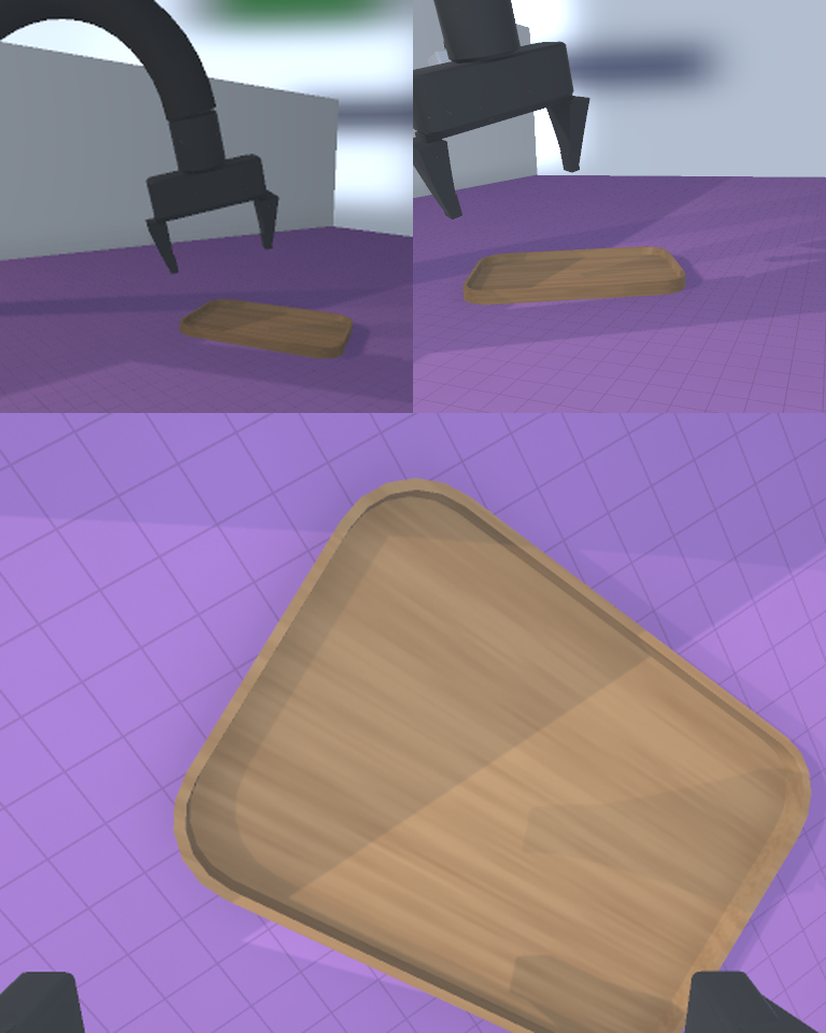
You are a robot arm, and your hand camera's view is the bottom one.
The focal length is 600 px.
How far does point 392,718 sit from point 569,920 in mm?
94

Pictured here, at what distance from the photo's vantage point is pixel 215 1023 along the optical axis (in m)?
0.19

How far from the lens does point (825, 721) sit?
221 millimetres

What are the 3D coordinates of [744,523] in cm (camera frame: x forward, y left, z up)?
(20.4, -11.4, 6.8)

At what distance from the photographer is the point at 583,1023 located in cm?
21.2

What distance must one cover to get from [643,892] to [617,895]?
11 mm

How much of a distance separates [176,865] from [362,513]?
11.5 centimetres

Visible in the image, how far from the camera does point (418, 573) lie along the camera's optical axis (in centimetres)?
18.0

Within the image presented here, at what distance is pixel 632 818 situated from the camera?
0.20 m

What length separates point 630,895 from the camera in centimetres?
20.9

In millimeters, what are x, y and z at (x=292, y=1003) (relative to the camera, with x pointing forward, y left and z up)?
(192, 38, -89)

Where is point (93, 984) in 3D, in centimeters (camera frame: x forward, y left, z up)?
(17.9, 9.3, -7.6)

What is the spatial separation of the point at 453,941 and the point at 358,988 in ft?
0.11

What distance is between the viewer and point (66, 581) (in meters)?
0.17

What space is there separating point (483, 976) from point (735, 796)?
110mm

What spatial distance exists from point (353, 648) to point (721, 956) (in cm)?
16.9

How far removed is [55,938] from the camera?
175mm

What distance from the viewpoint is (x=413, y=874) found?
0.629 ft
